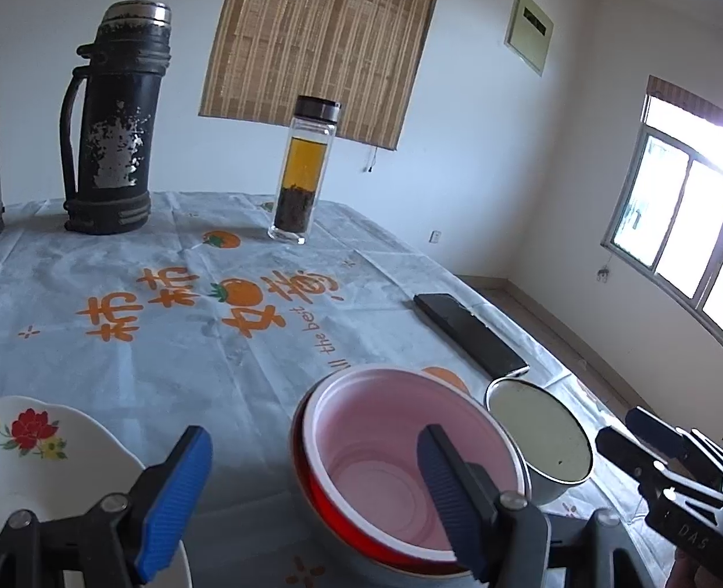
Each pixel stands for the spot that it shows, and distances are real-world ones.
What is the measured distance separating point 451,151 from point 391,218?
672mm

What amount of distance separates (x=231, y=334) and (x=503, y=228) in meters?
3.144

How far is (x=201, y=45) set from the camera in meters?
1.257

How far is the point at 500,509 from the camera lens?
2.70 inches

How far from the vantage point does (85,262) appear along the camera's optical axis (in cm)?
30.8

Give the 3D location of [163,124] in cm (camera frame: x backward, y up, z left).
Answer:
(-136.4, 84.8, 90.0)

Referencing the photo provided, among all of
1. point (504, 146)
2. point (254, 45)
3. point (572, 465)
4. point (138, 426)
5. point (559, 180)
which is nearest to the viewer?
point (138, 426)

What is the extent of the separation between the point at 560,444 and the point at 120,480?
11.75 inches

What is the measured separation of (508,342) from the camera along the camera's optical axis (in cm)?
43.7

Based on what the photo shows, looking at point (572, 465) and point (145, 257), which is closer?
point (572, 465)

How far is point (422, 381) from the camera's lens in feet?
0.656

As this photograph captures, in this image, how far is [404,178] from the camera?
223.8 cm

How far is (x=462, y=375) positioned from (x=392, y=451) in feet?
0.546

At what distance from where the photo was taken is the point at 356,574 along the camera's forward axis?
0.456ft

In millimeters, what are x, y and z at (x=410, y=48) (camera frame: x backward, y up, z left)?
(-1771, 1493, -347)

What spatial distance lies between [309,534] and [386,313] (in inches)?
10.77

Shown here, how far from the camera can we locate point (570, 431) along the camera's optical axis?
0.784 ft

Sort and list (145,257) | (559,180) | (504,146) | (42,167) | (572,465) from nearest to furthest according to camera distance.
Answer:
(572,465)
(145,257)
(42,167)
(504,146)
(559,180)

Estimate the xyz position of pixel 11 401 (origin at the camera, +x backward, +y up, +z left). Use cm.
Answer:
(-10.5, -4.7, 17.1)

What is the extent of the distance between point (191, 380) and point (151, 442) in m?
0.062

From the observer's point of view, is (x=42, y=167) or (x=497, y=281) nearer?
(x=42, y=167)

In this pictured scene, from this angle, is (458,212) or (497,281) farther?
(497,281)

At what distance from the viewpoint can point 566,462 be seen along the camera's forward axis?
220 mm
